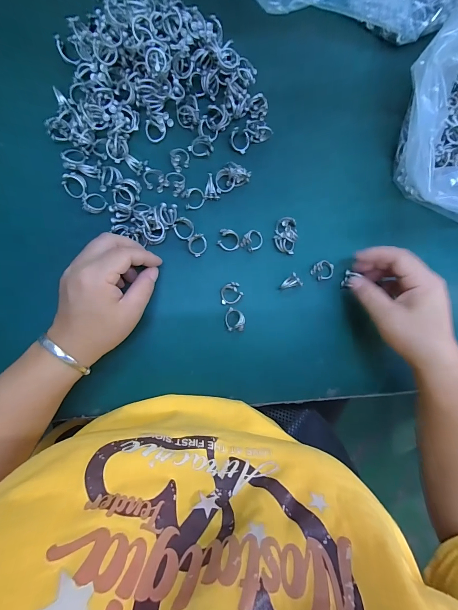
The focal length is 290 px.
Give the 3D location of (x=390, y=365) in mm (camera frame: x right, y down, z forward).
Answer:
(184, 69, 333)

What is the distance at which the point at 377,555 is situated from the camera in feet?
0.50

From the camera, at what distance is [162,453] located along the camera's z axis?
7.31 inches

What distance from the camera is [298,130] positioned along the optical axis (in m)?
0.36

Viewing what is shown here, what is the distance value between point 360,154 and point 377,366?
252 mm

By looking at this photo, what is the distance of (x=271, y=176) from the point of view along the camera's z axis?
0.33 meters

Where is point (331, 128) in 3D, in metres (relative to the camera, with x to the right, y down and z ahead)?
(0.126, -0.218, 0.360)

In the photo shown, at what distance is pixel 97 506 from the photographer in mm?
147

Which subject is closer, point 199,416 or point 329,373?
point 199,416

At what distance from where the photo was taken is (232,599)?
0.411 ft

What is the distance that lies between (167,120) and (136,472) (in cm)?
31.4

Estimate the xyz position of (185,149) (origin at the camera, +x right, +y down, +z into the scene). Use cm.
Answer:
(-4.7, -16.5, 30.9)

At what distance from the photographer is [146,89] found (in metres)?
0.29

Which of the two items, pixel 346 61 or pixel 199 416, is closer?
pixel 199 416

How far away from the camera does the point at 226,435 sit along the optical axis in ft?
0.72

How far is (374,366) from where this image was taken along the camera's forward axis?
1.091ft

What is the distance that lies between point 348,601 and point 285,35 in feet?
1.63

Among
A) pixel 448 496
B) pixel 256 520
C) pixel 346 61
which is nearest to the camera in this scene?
pixel 256 520

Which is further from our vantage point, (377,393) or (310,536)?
(377,393)

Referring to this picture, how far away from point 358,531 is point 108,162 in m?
0.36

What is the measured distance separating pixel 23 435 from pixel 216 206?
0.27m

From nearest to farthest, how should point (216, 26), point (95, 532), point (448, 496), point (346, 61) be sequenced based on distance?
point (95, 532) < point (448, 496) < point (216, 26) < point (346, 61)

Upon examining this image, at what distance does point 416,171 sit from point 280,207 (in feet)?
0.45
